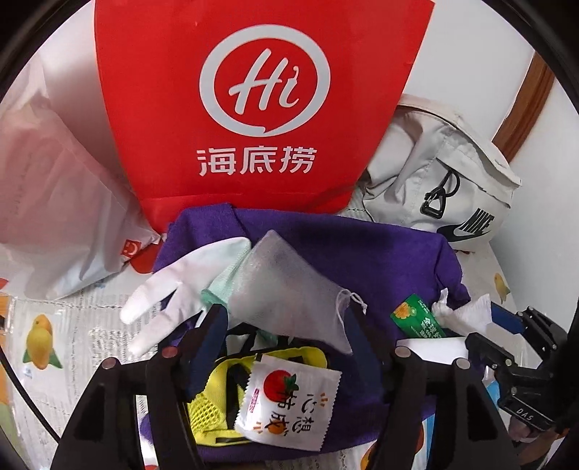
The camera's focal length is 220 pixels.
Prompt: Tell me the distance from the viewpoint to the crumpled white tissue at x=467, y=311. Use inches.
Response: It's roughly 6.5 inches from the lens.

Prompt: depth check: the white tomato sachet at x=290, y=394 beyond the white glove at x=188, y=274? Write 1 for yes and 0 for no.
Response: 0

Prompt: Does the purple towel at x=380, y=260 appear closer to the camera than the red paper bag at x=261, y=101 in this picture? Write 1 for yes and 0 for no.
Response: 0

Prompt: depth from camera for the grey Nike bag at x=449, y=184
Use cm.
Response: It's 20.0 centimeters away.

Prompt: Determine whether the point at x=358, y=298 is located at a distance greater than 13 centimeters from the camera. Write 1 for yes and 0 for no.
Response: 1

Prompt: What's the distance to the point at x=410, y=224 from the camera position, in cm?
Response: Roughly 24.4 centimeters.

